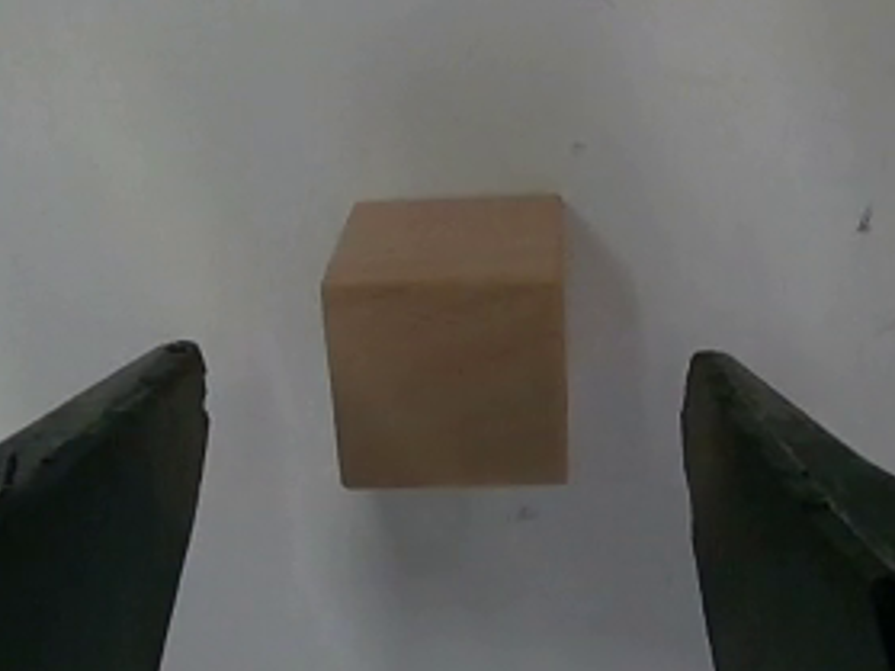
**In this picture, how far from the camera is the wood block at column 441, row 290, in centimetres?**
The wood block at column 441, row 290 sits about 15.3cm away.

**Can you estimate how wide the wood block at column 441, row 290 actually is, in centimetres?**
I'd say 2.9cm.

